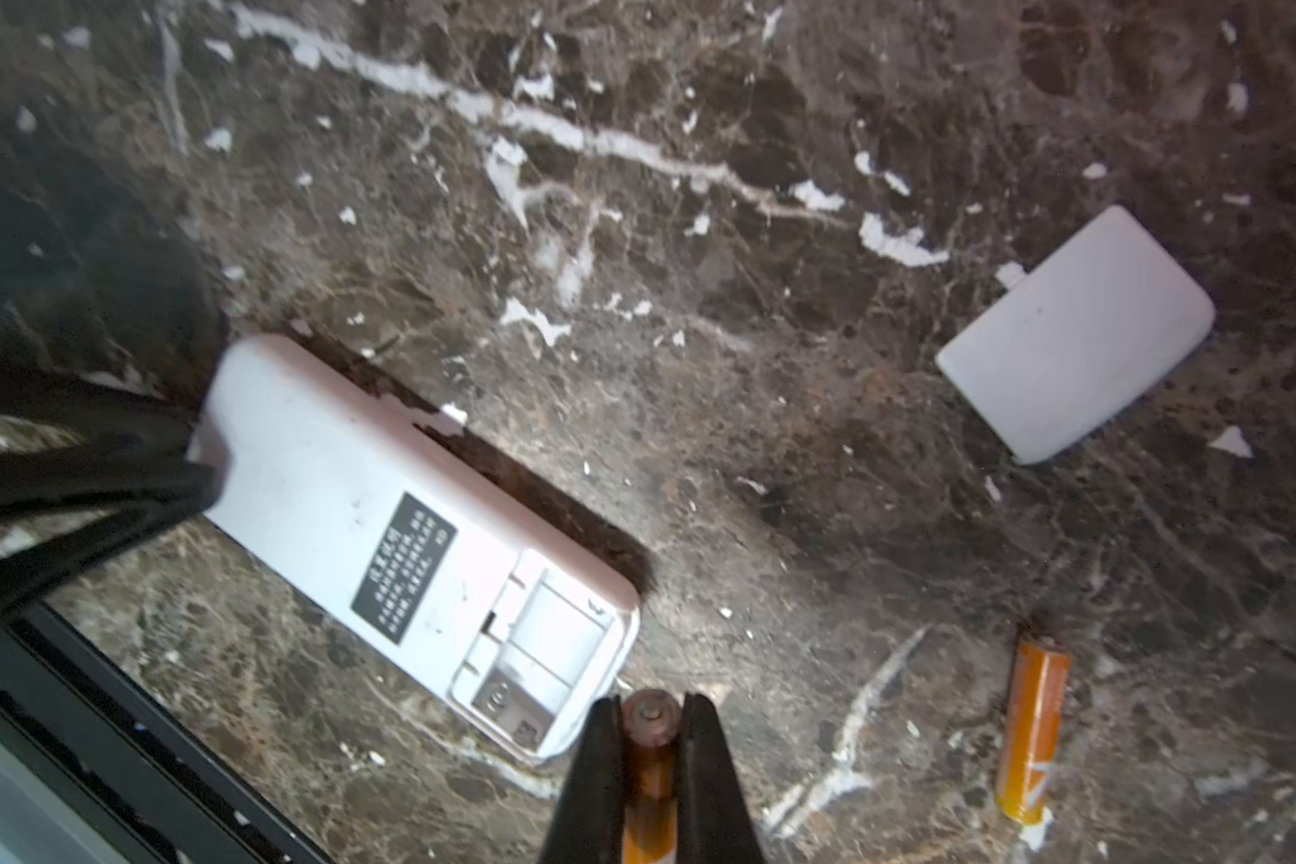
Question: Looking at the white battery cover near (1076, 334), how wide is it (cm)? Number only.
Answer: 3.5

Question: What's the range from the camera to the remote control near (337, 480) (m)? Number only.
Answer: 0.148

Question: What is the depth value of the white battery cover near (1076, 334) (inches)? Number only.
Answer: 4.9

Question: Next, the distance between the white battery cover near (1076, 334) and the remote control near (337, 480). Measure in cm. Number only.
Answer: 18.3

